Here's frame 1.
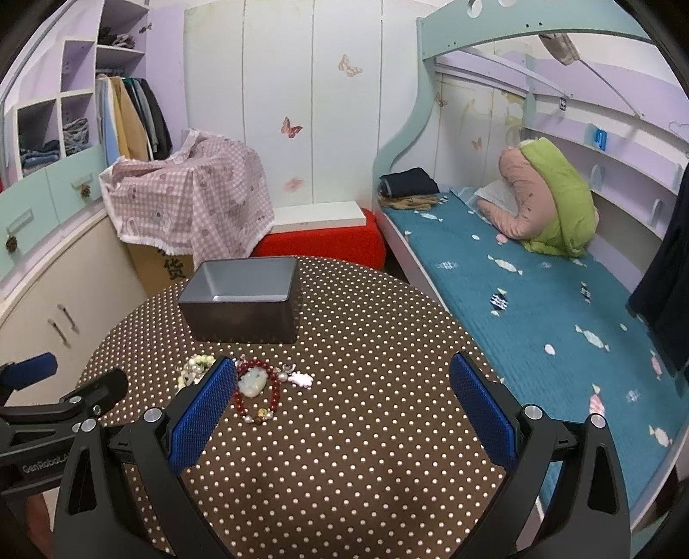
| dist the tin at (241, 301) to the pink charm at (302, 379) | 4.1 inches |
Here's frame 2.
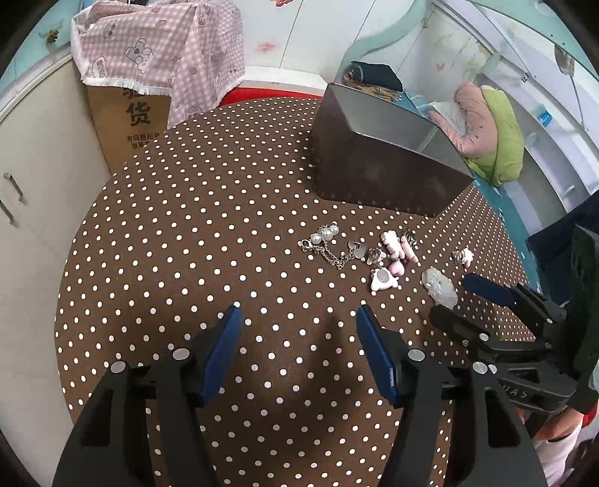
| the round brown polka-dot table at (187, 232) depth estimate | 5.7 inches |
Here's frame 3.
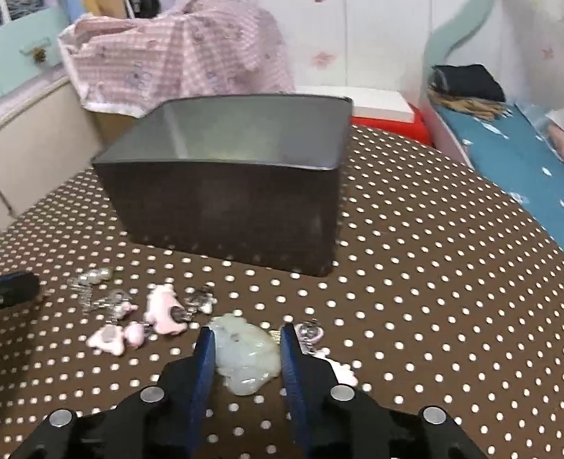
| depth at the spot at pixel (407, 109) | 45.4 inches |
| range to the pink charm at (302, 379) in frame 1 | 10.5 inches |
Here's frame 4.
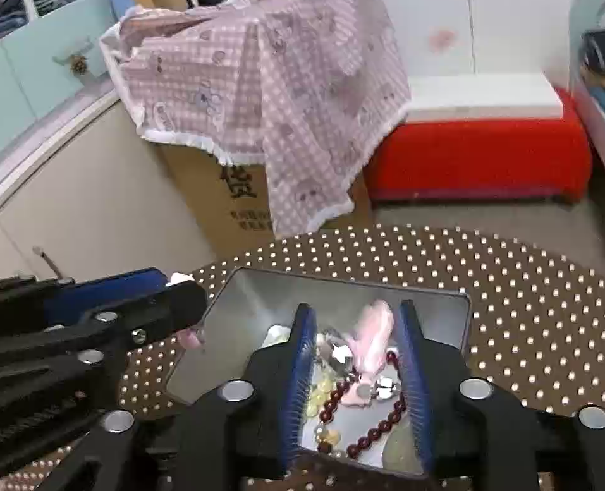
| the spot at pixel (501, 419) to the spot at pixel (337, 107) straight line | 38.5 inches |
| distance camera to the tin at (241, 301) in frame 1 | 10.8 inches |
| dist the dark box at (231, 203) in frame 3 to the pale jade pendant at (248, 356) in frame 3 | 2.9 inches |
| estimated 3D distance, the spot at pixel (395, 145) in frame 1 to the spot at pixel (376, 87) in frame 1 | 15.5 inches |
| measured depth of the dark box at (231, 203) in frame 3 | 5.8 inches |
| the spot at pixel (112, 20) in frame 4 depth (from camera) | 35.2 inches |
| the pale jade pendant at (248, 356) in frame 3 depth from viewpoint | 5.0 inches |
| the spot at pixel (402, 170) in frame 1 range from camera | 61.5 inches |
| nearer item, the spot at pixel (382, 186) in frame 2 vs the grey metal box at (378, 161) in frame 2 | the grey metal box at (378, 161) in frame 2 |
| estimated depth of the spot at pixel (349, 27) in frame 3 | 46.4 inches |
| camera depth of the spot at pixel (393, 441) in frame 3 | 2.3 inches |
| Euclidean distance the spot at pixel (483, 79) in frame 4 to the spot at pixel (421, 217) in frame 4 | 22.0 inches |
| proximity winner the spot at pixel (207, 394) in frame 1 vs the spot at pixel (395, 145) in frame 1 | the spot at pixel (207, 394) in frame 1 |
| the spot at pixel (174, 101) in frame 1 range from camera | 40.5 inches |
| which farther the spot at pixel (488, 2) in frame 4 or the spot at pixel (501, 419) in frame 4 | the spot at pixel (488, 2) in frame 4 |
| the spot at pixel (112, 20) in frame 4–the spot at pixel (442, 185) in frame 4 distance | 46.4 inches |
